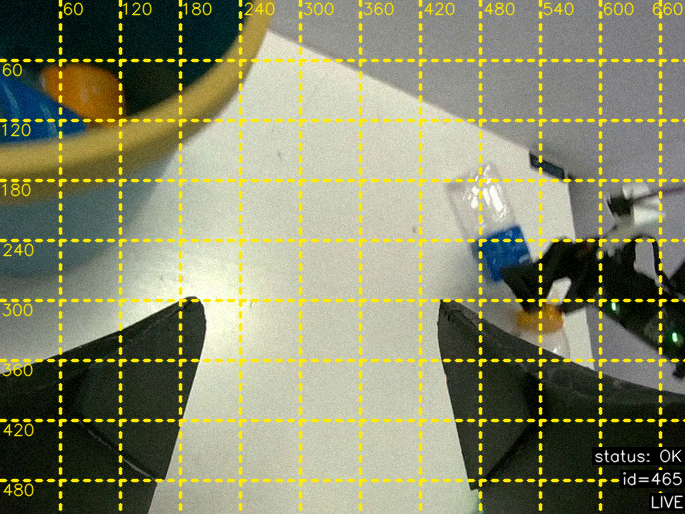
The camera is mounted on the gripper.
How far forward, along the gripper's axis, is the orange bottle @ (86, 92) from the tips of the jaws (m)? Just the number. 0.223
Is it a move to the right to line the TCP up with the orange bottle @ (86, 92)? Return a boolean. False
